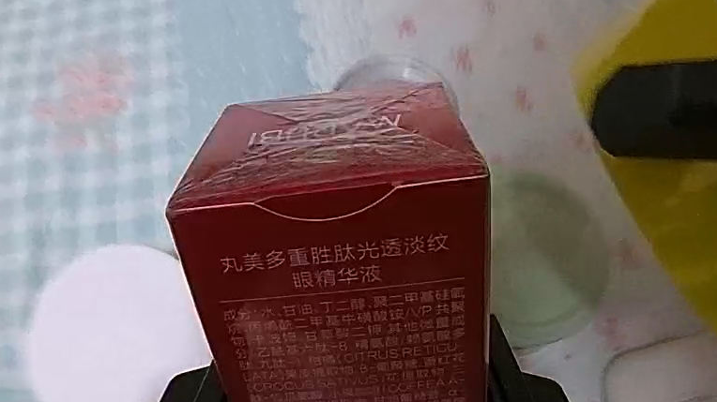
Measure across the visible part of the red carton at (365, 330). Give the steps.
Physical size ≈ 3.9 cm
Opposite edges: (210, 346), (487, 318)
Size in the image = √((487 - 210)² + (346 - 318)²) = 278 px
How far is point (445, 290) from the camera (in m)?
0.075
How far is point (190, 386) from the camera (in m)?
0.090
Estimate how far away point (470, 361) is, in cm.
8.1
